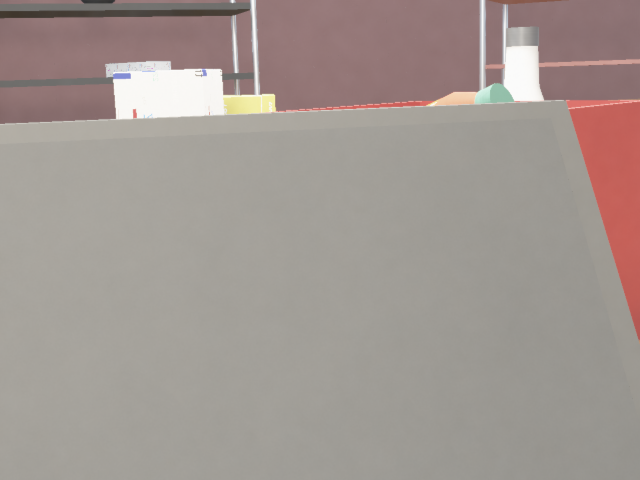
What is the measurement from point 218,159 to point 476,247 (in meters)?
0.098

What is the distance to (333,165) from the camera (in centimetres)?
30.4

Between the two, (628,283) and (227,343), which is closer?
(227,343)

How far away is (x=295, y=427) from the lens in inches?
10.39

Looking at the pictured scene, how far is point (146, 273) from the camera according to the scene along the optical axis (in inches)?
10.89

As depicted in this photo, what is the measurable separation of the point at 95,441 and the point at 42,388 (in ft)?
0.077

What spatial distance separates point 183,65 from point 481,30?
75.10 inches

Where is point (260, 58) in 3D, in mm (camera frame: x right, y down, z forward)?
(-289, -883, 4046)

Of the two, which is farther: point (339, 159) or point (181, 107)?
point (181, 107)

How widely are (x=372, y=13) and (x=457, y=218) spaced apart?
4.056 m

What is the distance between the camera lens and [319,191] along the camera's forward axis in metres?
0.299

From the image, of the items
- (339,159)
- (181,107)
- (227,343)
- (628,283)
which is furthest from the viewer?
(181,107)

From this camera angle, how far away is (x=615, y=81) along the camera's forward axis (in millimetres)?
4732

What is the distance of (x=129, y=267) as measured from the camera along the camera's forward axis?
277 mm

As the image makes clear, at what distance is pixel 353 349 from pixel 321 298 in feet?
0.067

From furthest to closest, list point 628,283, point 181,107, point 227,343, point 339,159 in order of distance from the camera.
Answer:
point 181,107 > point 628,283 > point 339,159 > point 227,343

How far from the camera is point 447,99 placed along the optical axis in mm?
586

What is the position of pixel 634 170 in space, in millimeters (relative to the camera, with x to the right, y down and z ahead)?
(211, -47, 559)

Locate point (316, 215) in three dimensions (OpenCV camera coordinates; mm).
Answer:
(-1, -9, 295)

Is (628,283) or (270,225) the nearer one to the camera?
(270,225)

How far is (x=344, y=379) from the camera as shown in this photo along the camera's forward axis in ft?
0.894

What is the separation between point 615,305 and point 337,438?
114mm

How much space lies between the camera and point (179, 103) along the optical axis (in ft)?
2.138
